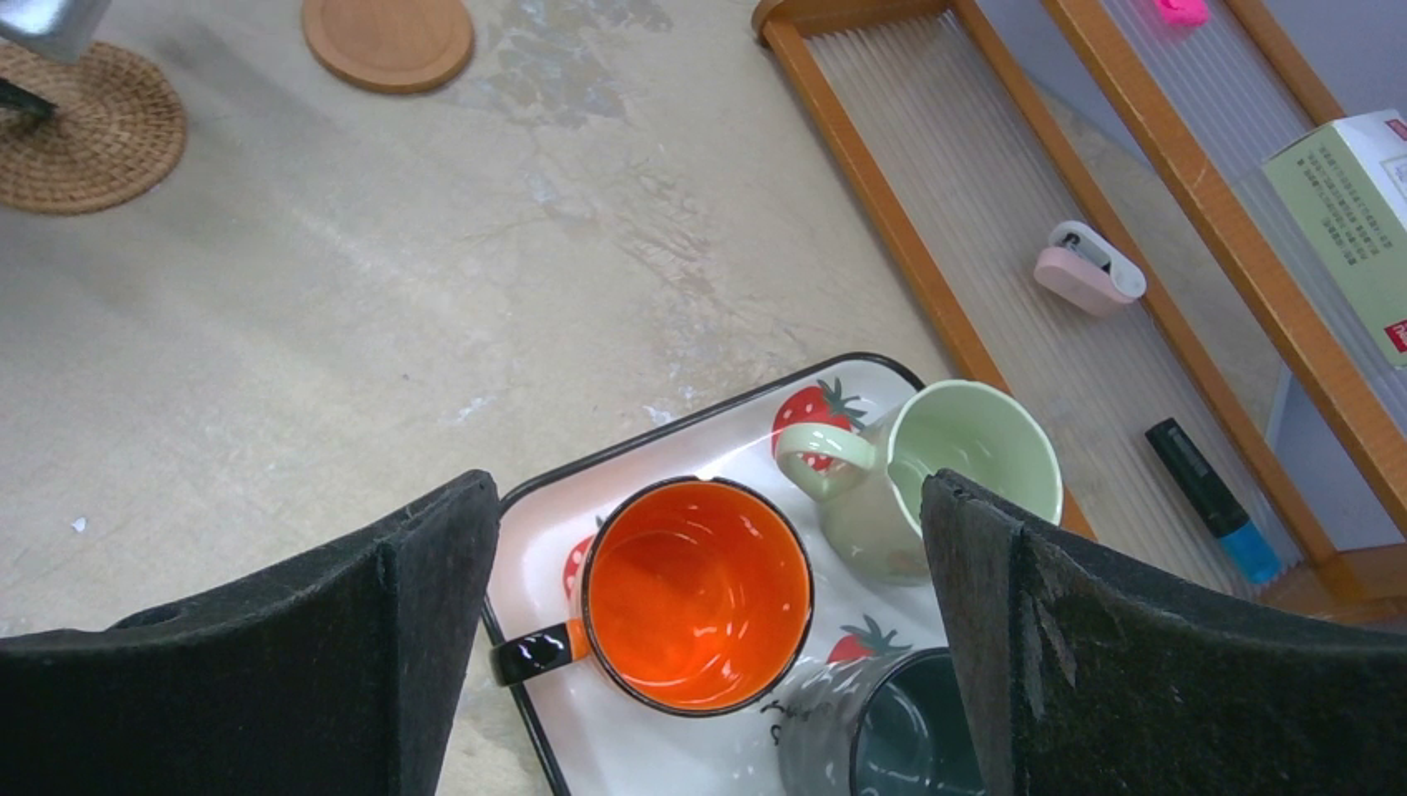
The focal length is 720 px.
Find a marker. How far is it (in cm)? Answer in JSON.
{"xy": [1223, 514], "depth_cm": 42.1}
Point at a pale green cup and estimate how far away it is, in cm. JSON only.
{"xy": [959, 427], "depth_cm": 34.4}
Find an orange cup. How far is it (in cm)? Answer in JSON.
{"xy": [691, 592], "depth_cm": 34.0}
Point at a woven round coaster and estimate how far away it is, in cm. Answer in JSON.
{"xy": [85, 158], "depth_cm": 33.7}
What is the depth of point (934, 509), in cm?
14.1
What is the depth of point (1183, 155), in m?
0.32
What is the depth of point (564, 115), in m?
0.43
